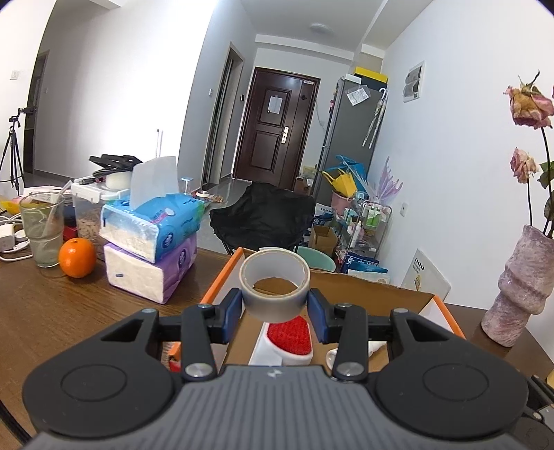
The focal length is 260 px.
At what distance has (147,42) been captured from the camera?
193.0 cm

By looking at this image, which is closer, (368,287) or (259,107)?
(368,287)

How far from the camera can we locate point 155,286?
30.1 cm

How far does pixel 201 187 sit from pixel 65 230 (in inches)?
120.65

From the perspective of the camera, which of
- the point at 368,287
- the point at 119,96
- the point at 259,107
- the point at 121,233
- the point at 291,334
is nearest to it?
the point at 291,334

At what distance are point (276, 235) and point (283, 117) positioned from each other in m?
3.272

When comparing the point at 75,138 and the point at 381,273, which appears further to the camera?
the point at 75,138

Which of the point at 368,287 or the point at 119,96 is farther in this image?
the point at 119,96

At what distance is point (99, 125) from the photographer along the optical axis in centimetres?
228.5

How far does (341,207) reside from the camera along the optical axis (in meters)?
2.395

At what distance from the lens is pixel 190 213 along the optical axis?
13.90 inches

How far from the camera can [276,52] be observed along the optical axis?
367.8 centimetres

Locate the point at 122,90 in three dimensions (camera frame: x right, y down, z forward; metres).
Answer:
(-1.659, -1.509, 2.132)

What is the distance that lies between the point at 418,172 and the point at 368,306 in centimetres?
144.7

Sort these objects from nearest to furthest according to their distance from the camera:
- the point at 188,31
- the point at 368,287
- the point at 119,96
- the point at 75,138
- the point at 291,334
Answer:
the point at 291,334 → the point at 368,287 → the point at 188,31 → the point at 119,96 → the point at 75,138

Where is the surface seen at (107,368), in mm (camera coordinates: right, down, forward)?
(-45, 36, 50)

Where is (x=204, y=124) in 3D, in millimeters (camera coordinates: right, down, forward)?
(-854, -1270, 2824)

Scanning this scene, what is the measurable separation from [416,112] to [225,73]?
2619 mm

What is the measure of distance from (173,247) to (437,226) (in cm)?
127.2

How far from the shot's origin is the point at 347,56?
11.144 ft

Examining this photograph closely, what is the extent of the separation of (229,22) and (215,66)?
0.638 m

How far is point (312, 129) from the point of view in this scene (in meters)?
4.117

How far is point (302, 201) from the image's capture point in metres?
1.543
